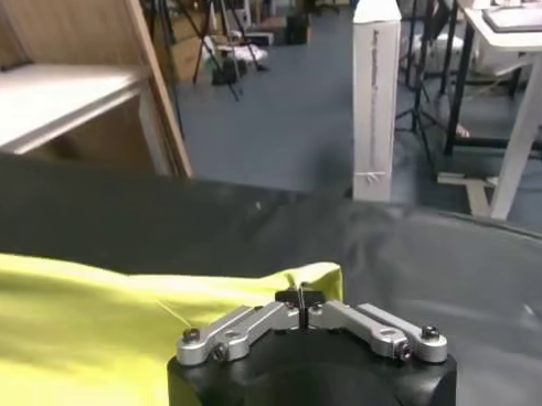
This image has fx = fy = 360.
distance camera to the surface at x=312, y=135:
220.6 cm
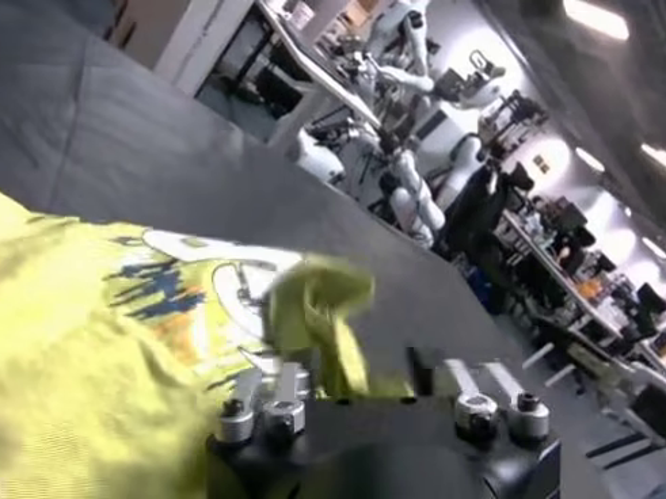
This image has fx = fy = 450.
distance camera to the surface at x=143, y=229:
29.8 cm
